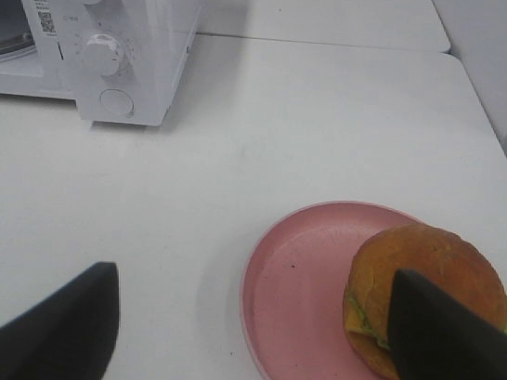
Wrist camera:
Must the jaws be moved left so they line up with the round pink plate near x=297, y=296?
No
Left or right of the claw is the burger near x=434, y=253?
Right
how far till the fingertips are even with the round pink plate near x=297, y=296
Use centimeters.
22.3 cm
